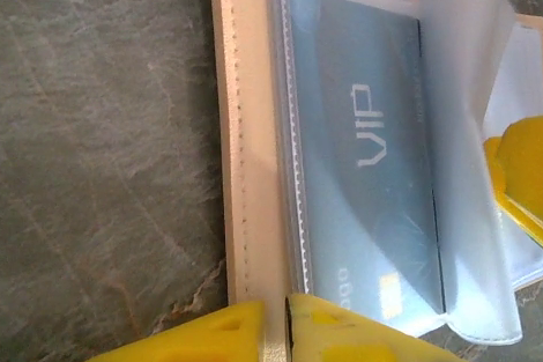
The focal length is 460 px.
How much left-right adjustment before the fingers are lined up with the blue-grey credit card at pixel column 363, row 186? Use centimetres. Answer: Right 2.1 cm.
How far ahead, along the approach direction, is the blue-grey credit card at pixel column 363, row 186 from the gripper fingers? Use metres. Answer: 0.027 m.
